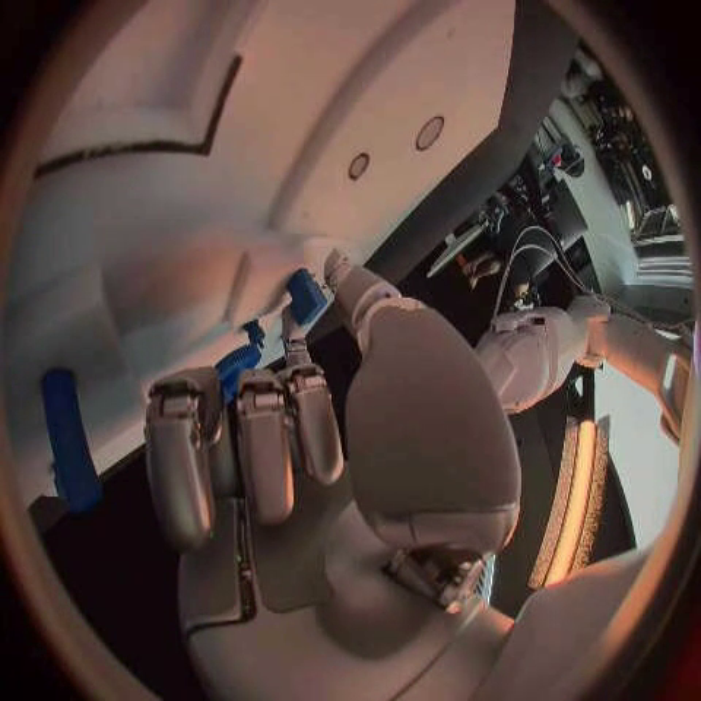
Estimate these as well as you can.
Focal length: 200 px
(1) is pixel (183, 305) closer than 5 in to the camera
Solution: Yes
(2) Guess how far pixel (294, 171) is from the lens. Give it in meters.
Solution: Pixel (294, 171) sits about 0.065 m away.
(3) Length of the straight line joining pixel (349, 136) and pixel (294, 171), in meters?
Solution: Approximately 0.025 m.
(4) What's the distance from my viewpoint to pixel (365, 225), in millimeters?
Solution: 138 mm.
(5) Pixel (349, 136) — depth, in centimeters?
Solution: I'd estimate 6.0 cm.
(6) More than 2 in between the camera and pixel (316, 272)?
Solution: Yes
